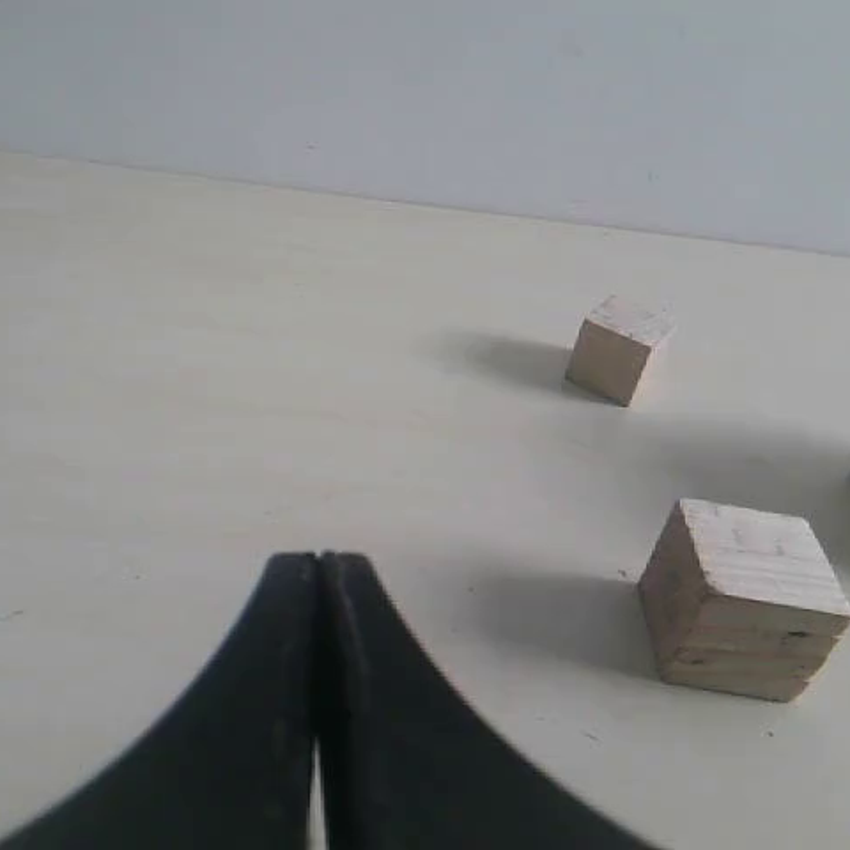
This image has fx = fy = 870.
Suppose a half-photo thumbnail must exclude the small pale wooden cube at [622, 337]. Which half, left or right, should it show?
left
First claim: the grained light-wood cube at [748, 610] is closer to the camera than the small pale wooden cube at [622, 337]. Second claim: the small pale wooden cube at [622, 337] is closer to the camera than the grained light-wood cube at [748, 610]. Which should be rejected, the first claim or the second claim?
the second claim
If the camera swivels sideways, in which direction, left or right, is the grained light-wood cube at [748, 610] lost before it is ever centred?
left
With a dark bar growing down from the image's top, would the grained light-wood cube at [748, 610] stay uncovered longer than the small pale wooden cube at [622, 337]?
yes
